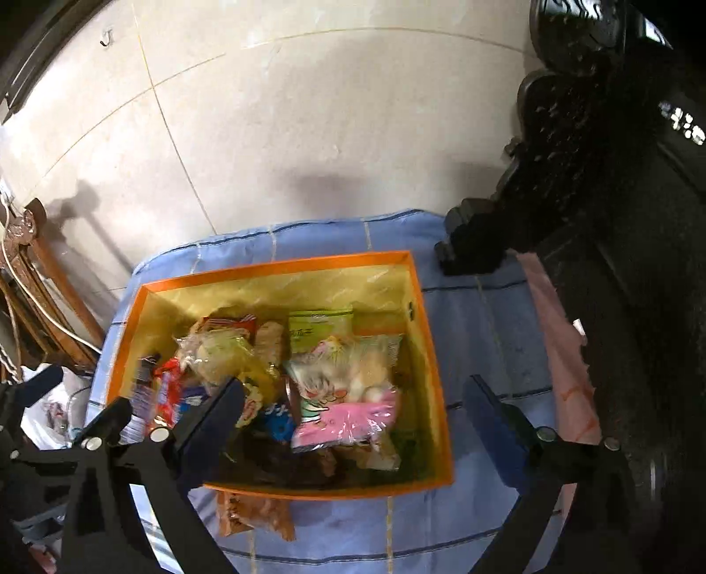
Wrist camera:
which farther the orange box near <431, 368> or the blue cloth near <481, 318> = the blue cloth
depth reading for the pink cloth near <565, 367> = 27.1 cm
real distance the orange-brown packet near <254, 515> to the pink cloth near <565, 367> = 40.7 cm
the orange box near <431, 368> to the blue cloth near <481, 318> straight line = 18.0 cm
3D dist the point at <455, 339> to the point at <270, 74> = 38.8 cm
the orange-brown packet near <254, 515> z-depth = 19.3 cm
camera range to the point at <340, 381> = 22.0 cm
